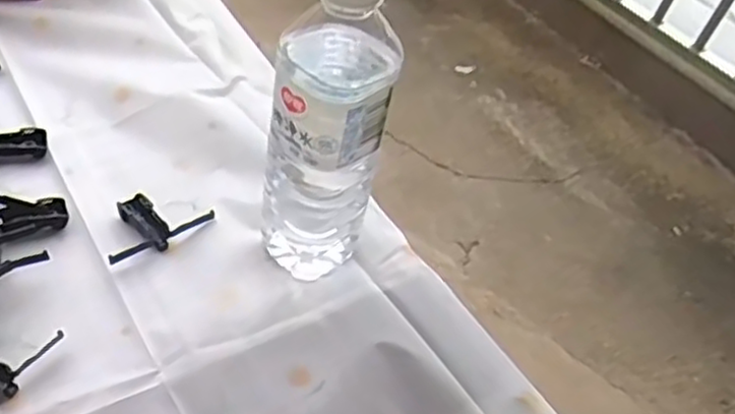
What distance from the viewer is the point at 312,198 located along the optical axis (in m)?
0.478

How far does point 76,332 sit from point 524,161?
50.22 inches

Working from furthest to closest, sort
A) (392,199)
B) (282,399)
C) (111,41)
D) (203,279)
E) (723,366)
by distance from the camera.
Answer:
(392,199)
(723,366)
(111,41)
(203,279)
(282,399)

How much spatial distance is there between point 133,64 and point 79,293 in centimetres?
25.0

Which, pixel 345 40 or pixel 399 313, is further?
pixel 399 313

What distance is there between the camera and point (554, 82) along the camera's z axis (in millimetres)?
1869

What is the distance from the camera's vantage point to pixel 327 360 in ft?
1.444

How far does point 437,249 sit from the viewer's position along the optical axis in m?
1.357

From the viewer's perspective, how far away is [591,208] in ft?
4.942

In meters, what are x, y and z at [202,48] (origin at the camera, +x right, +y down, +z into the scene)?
(-0.152, -0.144, 0.652)

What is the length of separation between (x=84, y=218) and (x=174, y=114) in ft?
0.430

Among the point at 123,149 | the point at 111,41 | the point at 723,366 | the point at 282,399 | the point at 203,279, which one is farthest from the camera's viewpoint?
the point at 723,366

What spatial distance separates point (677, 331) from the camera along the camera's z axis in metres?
1.315

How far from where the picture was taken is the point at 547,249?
54.24 inches

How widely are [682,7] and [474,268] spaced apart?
3.713 ft

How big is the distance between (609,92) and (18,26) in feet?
5.093

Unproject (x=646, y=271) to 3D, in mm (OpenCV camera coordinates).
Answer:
(480, 119, 1393)

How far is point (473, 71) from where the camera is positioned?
1777 mm

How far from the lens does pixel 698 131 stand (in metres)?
1.720

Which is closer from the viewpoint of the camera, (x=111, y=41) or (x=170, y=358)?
(x=170, y=358)

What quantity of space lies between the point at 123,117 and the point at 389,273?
0.839 feet

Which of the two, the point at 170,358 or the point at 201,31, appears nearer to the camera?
the point at 170,358

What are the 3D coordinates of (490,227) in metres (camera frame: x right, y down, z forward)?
(0.216, 0.041, 1.399)
